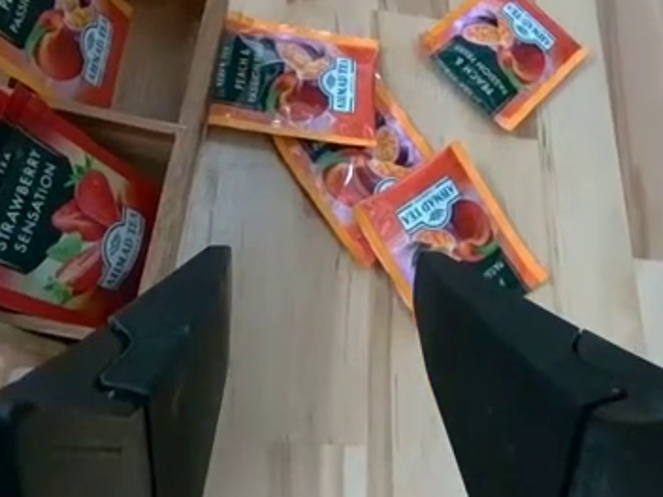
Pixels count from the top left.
(1) How wide is the peach tea sachet at (500, 48), so I know how far to open the claw?
Solution: approximately 2.5 inches
(2) Looking at this photo, what's the depth of the brown wooden box?
Solution: approximately 8.9 inches
(3) I want to know how far the peach tea sachet at (500, 48) is from the camera.
Solution: approximately 12.5 inches
